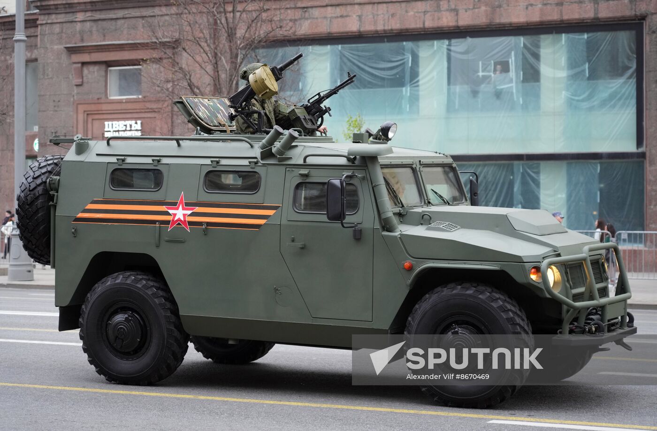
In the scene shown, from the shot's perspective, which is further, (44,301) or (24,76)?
(24,76)

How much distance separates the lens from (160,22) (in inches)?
1136

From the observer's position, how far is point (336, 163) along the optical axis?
8.82 metres

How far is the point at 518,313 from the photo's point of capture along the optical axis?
805 cm

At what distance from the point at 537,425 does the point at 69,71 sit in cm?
2682

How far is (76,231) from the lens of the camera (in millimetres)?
9789

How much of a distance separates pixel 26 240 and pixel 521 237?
17.4 feet

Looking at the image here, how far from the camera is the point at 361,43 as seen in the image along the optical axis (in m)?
27.8

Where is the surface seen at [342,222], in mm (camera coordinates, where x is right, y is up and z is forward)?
(126, -64, 8547)

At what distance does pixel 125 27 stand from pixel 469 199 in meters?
22.3

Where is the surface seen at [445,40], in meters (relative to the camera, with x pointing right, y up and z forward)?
(3.35, 5.04, 26.89)

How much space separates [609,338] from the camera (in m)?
8.27

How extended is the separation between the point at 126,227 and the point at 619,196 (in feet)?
62.0

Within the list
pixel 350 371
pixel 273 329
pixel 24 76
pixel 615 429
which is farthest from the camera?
pixel 24 76

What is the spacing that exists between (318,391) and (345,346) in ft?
2.71

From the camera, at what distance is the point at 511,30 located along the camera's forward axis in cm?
2614

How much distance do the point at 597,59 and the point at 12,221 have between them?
17524 millimetres

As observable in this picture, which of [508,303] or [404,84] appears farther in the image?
[404,84]

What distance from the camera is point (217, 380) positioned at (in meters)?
10.0

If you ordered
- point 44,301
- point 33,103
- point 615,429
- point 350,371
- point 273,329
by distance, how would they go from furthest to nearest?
point 33,103, point 44,301, point 350,371, point 273,329, point 615,429

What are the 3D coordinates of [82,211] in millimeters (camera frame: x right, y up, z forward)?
(-2564, 39, 9773)

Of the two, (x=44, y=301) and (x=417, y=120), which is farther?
(x=417, y=120)

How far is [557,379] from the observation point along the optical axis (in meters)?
9.45
